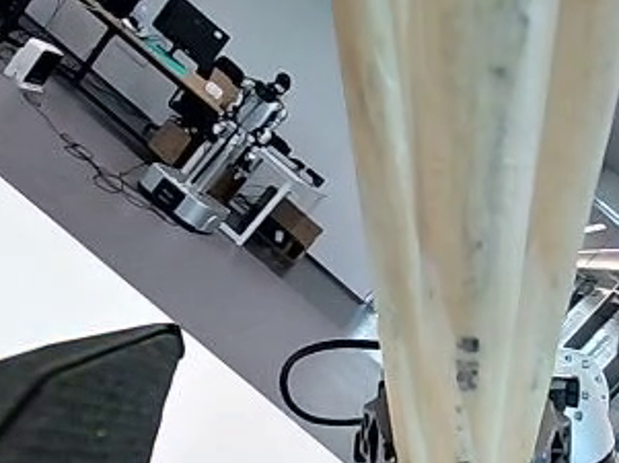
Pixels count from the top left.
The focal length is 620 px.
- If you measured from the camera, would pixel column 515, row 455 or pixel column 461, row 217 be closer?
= pixel column 461, row 217
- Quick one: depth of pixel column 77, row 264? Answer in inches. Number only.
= 26.2
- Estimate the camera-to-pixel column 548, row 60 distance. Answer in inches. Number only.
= 3.4
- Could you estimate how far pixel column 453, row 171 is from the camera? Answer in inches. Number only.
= 3.8
